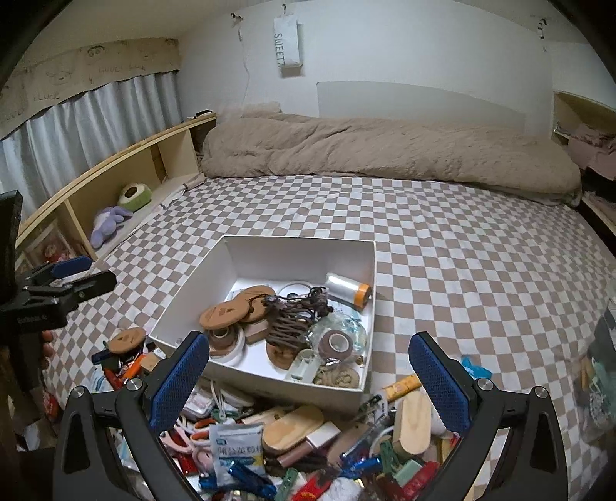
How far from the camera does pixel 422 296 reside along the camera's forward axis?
1.442ft

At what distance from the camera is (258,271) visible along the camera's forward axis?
51.3 centimetres

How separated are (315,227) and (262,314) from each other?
330 millimetres

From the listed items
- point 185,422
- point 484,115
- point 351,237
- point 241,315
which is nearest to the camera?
point 185,422

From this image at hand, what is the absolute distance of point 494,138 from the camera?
2.406 ft

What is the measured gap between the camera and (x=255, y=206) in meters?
0.804

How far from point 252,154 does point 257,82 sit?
0.488 meters

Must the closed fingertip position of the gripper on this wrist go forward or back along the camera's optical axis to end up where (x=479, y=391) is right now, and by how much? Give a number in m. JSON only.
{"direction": "back", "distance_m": 0.071}

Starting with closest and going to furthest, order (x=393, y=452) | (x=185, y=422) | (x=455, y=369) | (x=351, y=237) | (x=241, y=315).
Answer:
(x=455, y=369) → (x=393, y=452) → (x=185, y=422) → (x=241, y=315) → (x=351, y=237)

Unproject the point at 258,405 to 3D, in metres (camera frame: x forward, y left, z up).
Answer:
(0.288, 0.073, -0.197)

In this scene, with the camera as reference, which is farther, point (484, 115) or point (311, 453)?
point (484, 115)

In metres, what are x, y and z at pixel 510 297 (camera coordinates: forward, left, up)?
(0.386, -0.445, -0.072)

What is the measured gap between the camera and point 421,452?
192 millimetres

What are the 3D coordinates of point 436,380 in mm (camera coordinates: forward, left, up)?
(78, -50, -46)

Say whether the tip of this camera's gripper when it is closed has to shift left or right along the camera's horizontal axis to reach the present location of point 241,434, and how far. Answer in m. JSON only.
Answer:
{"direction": "left", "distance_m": 0.080}

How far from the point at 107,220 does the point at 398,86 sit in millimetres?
1406

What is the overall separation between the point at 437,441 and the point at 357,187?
809 millimetres

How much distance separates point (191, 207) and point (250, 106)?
2.295 ft

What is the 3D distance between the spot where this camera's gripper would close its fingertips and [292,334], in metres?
0.235

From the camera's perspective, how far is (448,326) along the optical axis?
1.229 feet

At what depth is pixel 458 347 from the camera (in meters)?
0.337

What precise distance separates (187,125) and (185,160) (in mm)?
194

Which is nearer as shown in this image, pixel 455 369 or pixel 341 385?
pixel 455 369

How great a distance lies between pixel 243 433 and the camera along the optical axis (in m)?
0.219

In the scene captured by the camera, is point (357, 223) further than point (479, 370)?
Yes

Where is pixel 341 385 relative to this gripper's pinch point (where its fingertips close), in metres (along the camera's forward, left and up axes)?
(0.163, -0.041, -0.126)

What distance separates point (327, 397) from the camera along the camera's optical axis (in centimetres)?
23.4
